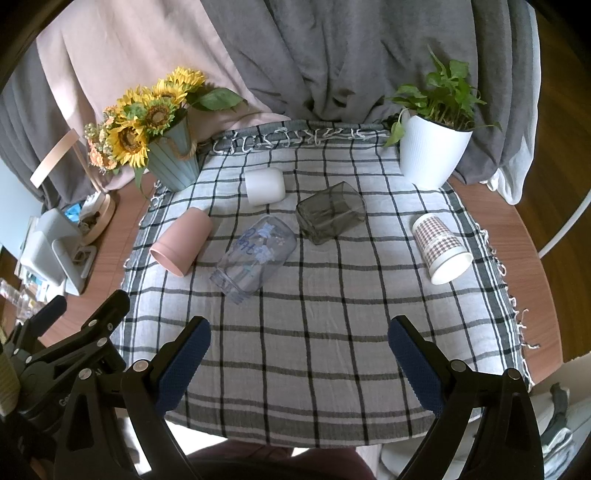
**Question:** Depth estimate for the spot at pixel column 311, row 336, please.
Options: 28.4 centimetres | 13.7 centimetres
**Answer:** 28.4 centimetres

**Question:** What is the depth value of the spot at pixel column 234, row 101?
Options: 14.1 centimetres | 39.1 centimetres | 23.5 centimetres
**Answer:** 39.1 centimetres

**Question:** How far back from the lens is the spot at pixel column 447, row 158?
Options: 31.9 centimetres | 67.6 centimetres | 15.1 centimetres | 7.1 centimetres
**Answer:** 31.9 centimetres

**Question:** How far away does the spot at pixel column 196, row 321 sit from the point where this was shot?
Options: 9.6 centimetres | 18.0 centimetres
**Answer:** 9.6 centimetres

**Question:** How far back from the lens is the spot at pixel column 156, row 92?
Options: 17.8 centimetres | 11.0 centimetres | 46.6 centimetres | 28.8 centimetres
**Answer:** 28.8 centimetres

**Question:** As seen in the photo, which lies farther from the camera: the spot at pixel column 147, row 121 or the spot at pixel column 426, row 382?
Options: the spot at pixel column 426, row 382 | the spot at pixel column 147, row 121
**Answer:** the spot at pixel column 147, row 121

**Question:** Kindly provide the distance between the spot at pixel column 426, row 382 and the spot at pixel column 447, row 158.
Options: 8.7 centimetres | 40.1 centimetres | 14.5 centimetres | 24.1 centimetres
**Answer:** 40.1 centimetres

